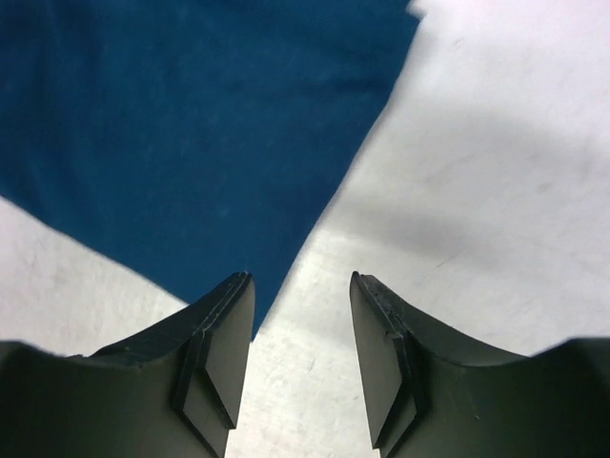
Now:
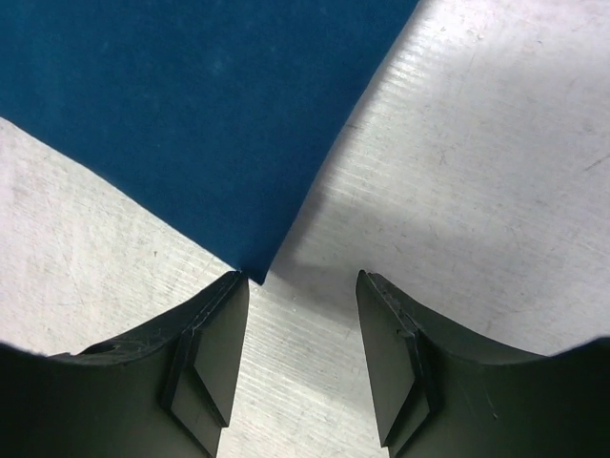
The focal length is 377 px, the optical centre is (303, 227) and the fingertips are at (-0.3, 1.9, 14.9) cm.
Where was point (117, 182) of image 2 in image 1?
[143, 271]
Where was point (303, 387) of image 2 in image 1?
[282, 408]
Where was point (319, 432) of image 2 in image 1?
[294, 440]
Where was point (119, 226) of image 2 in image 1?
[143, 304]
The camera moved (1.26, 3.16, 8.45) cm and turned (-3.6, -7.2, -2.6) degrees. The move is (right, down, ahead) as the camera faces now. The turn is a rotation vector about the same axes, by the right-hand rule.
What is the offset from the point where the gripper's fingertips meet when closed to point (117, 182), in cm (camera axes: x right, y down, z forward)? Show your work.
In image 1: (143, 271)
Lens distortion: small
Without the rotation = (143, 271) rotated by (3.6, 7.2, 2.6) degrees = (196, 240)
Disparity in x = 196 - 117 = 79 px
Pixels from centre = 196 - 303 = -107 px
Depth = (focal length × move right - pixels from centre × move ahead) / disparity = (377 × 1.26 - (-107) × 8.45) / 79 = (475.02 - (-904.15)) / 79 = 1379.17 / 79 = 17.5 cm
Right of the camera = (x - centre x) × depth / focal length = (117 - 303) × 17.5 / 377 = -8.6 cm
Down from the camera = (y - centre y) × depth / focal length = (182 - 227) × 17.5 / 377 = -2.1 cm
Offset = (right, down, depth) - fingertips = (-8.6, -2.1, 17.5) - (-0.3, 1.9, 14.9) = (-8.3, -4.0, 2.6) cm
Would the fingertips close on that exact spot? no
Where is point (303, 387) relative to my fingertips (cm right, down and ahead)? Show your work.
In image 1: (282, 408)
Lens distortion: small
Without the rotation = (282, 408) rotated by (3.6, 7.2, 2.6) degrees = (322, 380)
Disparity in x = 322 - 303 = 19 px
Pixels from centre = 322 - 303 = 19 px
Depth = (focal length × move right - pixels from centre × move ahead) / disparity = (377 × 1.26 - 19 × 8.45) / 19 = (475.02 - 160.55) / 19 = 314.47 / 19 = 16.6 cm
Right of the camera = (x - centre x) × depth / focal length = (303 - 303) × 16.6 / 377 = 0.0 cm
Down from the camera = (y - centre y) × depth / focal length = (387 - 227) × 16.6 / 377 = 7.0 cm
Offset = (right, down, depth) - fingertips = (0.0, 7.0, 16.6) - (-0.3, 1.9, 14.9) = (0.3, 5.1, 1.7) cm
Would the fingertips close on that exact spot? no
